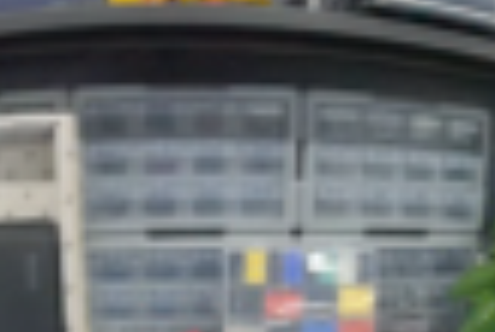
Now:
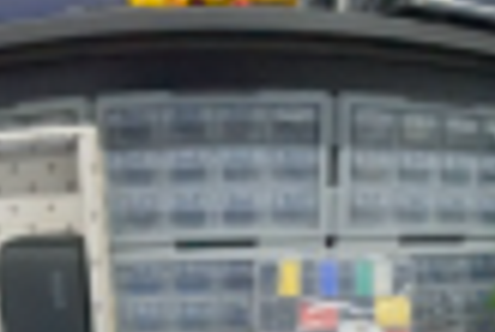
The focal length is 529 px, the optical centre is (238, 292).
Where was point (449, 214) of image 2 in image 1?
[413, 208]
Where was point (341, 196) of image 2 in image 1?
[306, 189]
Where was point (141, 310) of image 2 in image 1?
[112, 298]
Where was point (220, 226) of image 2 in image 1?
[190, 216]
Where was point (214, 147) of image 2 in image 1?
[185, 141]
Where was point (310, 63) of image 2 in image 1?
[282, 64]
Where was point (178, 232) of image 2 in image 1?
[149, 221]
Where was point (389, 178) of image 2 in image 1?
[353, 172]
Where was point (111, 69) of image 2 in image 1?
[90, 66]
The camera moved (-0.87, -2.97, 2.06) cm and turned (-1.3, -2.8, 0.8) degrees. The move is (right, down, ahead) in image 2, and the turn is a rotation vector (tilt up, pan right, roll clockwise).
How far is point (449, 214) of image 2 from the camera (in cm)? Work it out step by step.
Same point in image 1: (413, 208)
Lens distortion: too large to triangulate
Estimated depth ≈ 66.6 cm
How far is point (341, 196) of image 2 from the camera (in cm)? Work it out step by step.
Same point in image 1: (306, 189)
Lens distortion: small
Corrected for the turn = (306, 189) rotated by (1.3, 2.8, -0.8) degrees = (331, 175)
Parallax in y = 175 - 196 = -21 px
Pixels from centre = 175 - 292 = -117 px
Depth = (focal length * move down - pixels from centre * move ahead) / parallax = (529 * (-2.97) - (-117) * 2.06) / (-21) = (-1571.13 - (-241.02)) / (-21) = -1330.11 / (-21) = 63.3 cm
